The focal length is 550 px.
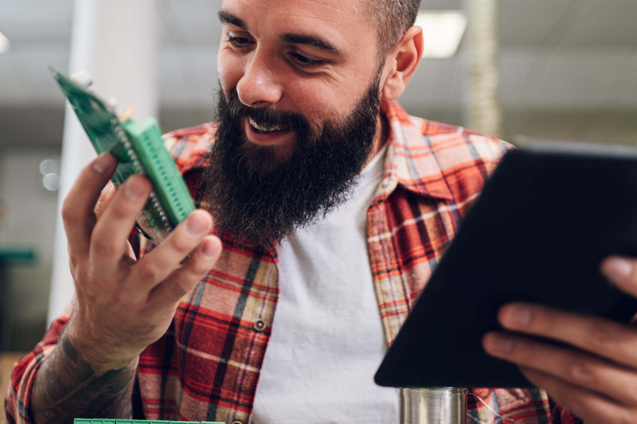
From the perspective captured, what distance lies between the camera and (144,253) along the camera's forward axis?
1.00 meters

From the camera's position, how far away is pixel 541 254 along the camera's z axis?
1.58 ft

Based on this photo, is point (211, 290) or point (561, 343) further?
point (211, 290)

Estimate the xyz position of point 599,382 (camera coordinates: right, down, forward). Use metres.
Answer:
(0.26, 0.16, 0.53)

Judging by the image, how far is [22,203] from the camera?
7345 millimetres

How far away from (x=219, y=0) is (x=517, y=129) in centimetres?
395

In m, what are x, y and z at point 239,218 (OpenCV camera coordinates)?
(-0.14, 0.01, 1.00)

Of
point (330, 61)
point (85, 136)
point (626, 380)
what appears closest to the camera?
point (626, 380)

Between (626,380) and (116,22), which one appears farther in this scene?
(116,22)

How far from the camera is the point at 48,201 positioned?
741 cm

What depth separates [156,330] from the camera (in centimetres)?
64

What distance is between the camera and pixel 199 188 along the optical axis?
1.09 m

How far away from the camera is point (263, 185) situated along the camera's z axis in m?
1.00

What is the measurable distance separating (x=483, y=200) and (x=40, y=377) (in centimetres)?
70

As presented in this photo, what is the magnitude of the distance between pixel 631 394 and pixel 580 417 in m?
0.10

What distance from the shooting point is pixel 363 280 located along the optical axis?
1.06 m

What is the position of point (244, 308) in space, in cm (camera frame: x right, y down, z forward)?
(-14, 18, 101)

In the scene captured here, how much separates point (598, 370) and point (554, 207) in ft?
0.58

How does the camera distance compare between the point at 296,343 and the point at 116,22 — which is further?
the point at 116,22

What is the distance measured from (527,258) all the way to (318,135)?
59 centimetres

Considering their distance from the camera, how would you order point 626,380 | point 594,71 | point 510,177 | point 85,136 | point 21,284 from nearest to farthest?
point 510,177, point 626,380, point 85,136, point 594,71, point 21,284

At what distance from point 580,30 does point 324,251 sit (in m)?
3.95

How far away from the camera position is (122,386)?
77 cm
